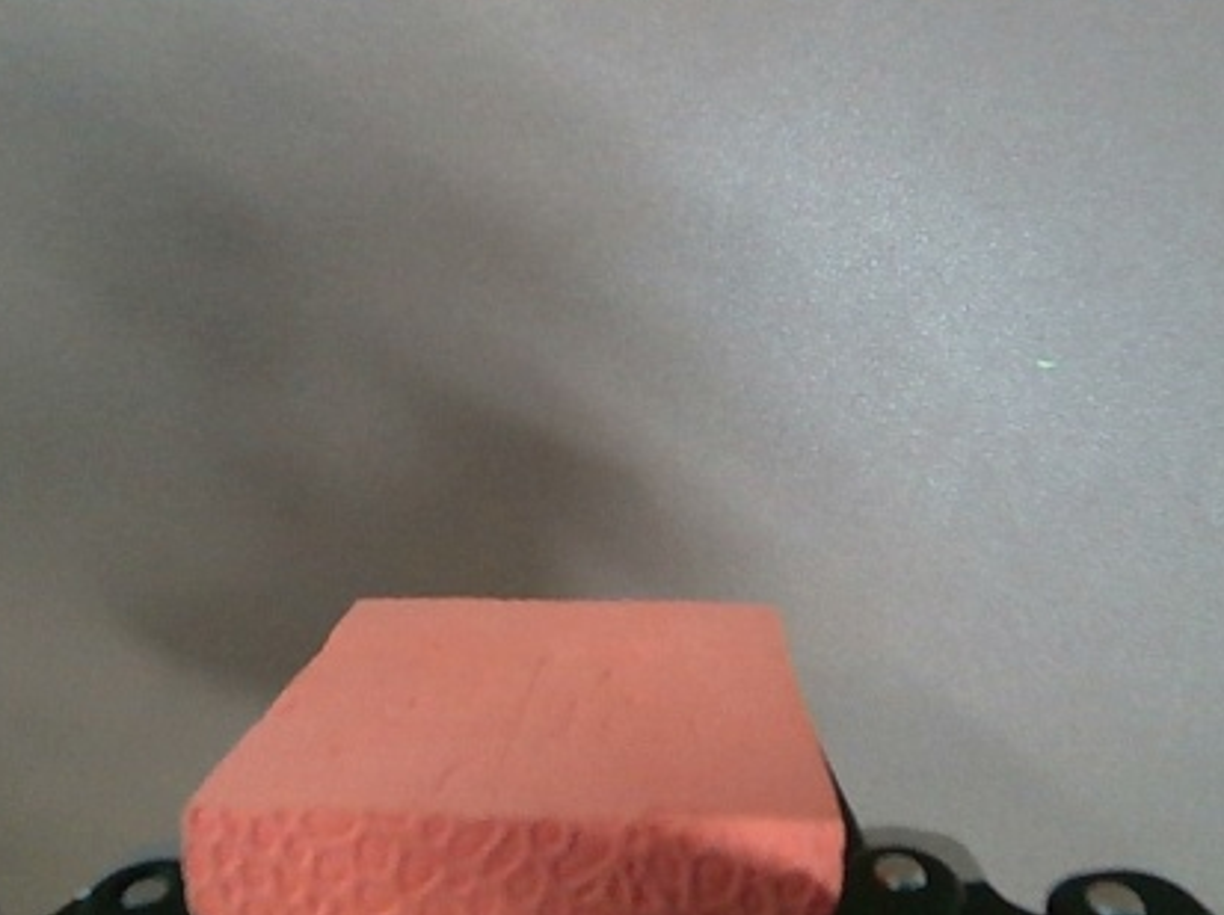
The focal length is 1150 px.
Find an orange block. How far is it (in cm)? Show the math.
Location: (517, 821)
Endpoints: (185, 821), (840, 821)
Apparent size = 840 − 185 = 655 px
True size ≈ 5.9 cm
Depth = focal length × true size ÷ apparent size = 1150 × 5.9 ÷ 655 = 10.4 cm
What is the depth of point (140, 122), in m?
0.227
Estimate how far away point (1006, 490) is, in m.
0.232
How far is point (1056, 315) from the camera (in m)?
0.228
